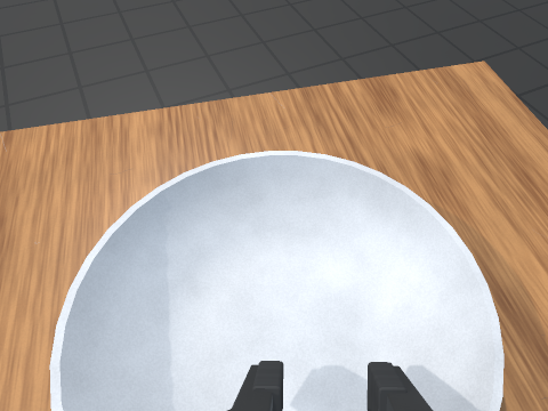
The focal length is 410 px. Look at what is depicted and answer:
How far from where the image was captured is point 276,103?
0.890 feet

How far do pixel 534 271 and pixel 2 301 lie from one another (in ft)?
0.802

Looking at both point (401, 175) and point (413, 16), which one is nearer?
point (401, 175)

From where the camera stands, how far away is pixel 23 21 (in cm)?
34.1

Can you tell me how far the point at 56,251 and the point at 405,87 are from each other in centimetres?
23.1

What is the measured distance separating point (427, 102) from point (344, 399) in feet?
0.644

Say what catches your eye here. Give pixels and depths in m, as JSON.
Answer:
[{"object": "bowl", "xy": [276, 292], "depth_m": 0.185}]

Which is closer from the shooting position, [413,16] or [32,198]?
[32,198]

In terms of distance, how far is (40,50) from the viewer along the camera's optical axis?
31.5 centimetres

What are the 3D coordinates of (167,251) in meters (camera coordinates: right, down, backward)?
(-0.046, 0.020, -0.185)

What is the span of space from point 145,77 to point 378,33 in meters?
0.180

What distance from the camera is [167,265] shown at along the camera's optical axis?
18.4cm

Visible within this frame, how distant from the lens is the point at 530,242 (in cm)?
20.0

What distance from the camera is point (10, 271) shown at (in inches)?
7.94

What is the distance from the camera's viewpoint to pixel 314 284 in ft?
0.612

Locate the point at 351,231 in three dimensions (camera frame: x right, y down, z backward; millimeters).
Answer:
(36, 12, -193)

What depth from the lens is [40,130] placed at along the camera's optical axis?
260 millimetres
